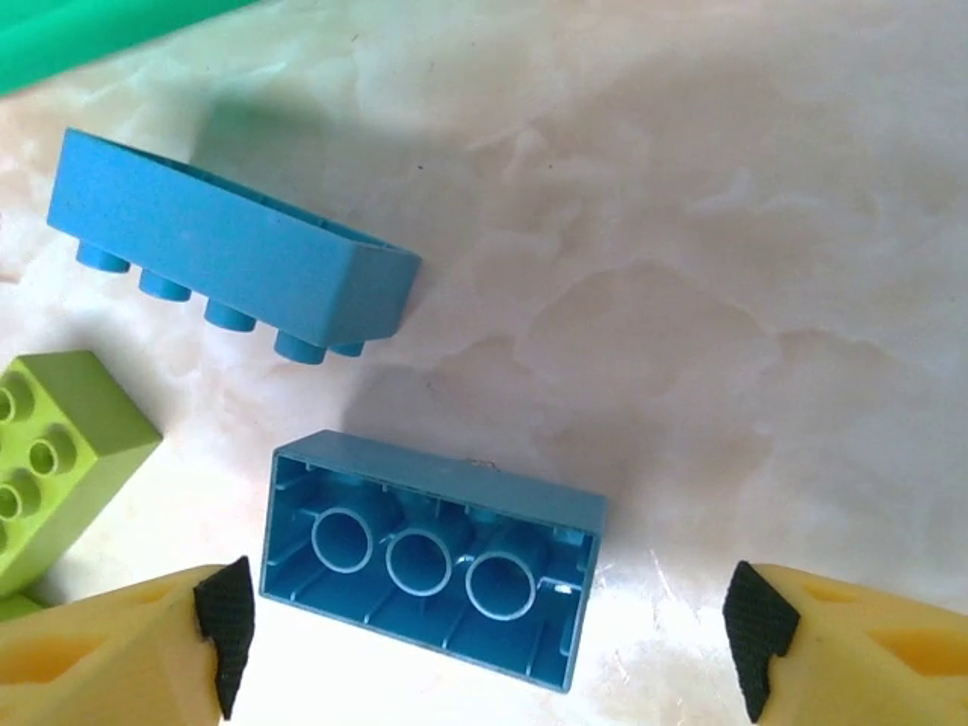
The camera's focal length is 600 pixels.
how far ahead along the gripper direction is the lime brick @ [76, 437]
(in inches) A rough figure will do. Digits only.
2
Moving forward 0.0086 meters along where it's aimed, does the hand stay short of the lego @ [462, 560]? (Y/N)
Y
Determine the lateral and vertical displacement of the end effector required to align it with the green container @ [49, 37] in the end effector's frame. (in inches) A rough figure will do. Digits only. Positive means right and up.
[-3, 3]
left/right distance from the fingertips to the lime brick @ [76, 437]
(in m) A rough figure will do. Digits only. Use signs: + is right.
-0.09
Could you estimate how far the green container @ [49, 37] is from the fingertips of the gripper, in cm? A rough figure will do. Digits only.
13
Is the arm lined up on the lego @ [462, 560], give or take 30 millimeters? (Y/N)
Y
